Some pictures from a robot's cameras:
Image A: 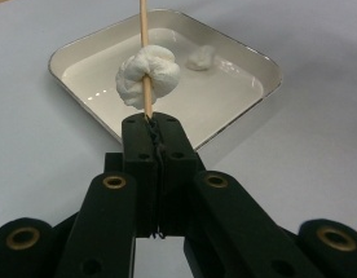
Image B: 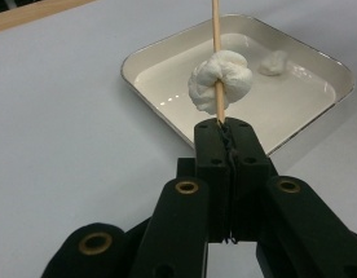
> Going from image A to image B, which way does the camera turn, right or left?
Left.
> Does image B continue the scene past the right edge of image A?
No.
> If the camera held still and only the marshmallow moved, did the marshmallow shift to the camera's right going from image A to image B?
Yes.
